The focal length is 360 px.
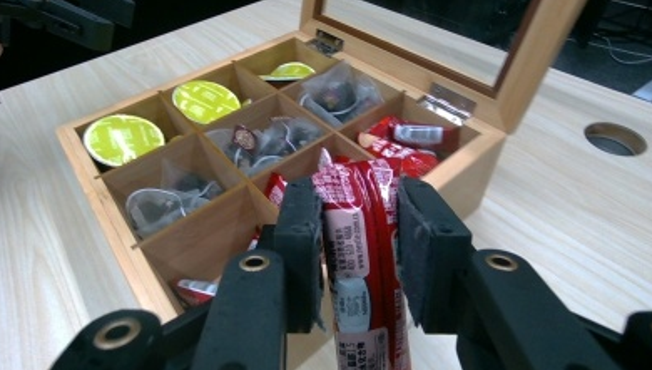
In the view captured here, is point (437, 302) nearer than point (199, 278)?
Yes

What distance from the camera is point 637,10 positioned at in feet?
5.86

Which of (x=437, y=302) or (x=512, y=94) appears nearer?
(x=437, y=302)

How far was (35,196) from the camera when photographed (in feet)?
1.06

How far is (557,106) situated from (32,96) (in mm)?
610

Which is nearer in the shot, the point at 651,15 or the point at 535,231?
the point at 535,231

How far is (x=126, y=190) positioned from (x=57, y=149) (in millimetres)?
195

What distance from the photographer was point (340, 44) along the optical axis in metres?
0.32

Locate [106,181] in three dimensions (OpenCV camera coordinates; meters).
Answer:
(-0.141, -0.002, 0.230)

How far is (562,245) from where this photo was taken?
10.38 inches

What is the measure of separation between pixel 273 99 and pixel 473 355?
0.809ft

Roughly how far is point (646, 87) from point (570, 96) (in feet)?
4.75

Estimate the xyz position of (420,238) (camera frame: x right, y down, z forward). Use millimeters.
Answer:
(20, 11, 76)

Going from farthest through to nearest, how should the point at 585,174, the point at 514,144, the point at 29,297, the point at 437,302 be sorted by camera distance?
the point at 514,144 > the point at 585,174 > the point at 29,297 > the point at 437,302

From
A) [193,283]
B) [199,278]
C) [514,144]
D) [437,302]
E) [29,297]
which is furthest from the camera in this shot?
[514,144]

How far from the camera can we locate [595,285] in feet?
0.79

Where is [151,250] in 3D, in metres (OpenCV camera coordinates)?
(-0.094, 0.035, 0.195)

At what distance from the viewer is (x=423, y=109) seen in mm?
263

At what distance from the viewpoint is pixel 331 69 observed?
0.965 feet

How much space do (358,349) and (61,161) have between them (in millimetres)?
382

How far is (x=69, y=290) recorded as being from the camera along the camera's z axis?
0.844ft

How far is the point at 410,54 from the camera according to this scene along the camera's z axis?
27.9 centimetres

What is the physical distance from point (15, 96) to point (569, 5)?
57.6cm
